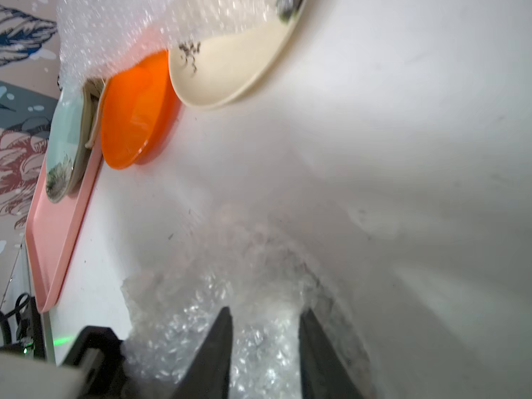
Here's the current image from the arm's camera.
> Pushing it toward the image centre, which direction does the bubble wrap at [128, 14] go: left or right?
right
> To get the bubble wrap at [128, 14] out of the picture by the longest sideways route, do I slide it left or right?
right
